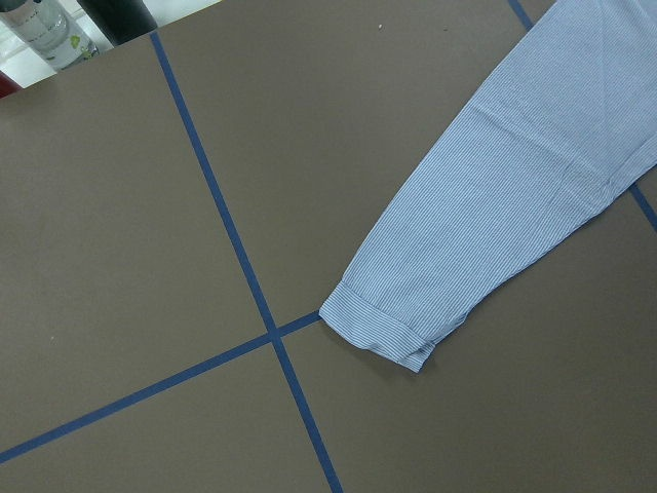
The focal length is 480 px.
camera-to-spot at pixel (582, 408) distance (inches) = 17.9
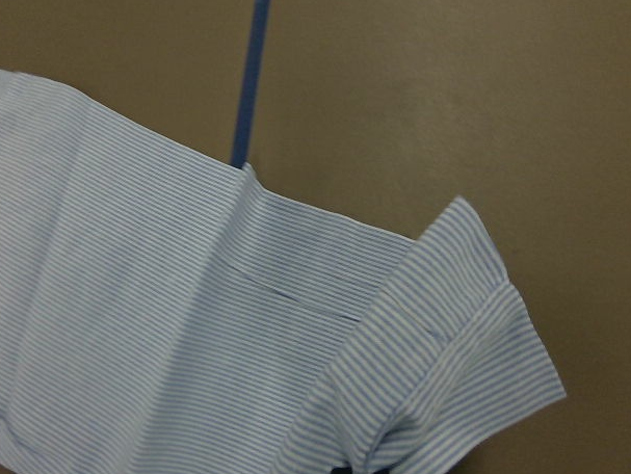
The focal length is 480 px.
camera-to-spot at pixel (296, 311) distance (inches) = 10.3
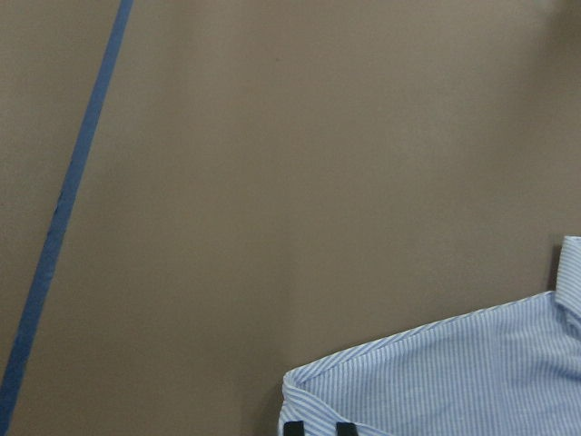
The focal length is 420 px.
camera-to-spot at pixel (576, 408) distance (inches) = 8.5
